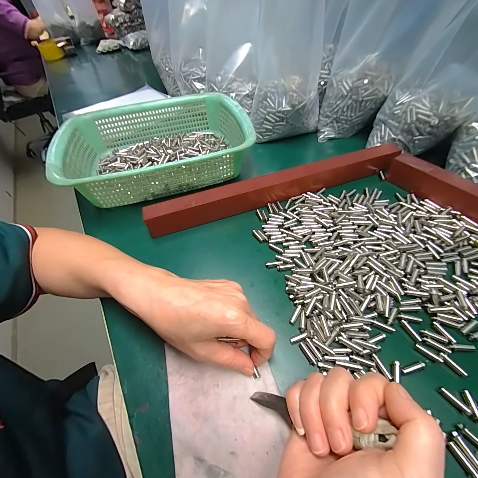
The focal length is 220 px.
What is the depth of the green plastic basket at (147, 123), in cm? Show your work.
Edge pixels: (45, 172), (255, 130)
Real size ~ 36.1 cm
Size in the image = sqrt((255 - 45)**2 + (172 - 130)**2) = 214 px
Depth = focal length * real size / size in the image = 220 * 36.1 / 214 = 37.1 cm
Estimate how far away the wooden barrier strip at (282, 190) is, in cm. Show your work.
Edge pixels: (144, 223), (398, 154)
Real size ~ 39.1 cm
Size in the image = sqrt((398 - 144)**2 + (223 - 154)**2) = 263 px
Depth = focal length * real size / size in the image = 220 * 39.1 / 263 = 32.7 cm
